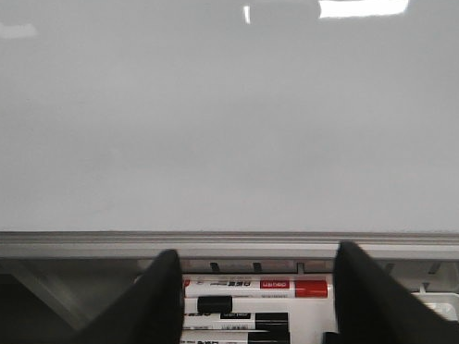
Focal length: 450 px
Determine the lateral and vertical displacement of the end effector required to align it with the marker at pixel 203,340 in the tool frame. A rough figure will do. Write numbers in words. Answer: left: five centimetres; down: twenty-three centimetres
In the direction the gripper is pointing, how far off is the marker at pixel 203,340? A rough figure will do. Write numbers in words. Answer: twenty-three centimetres
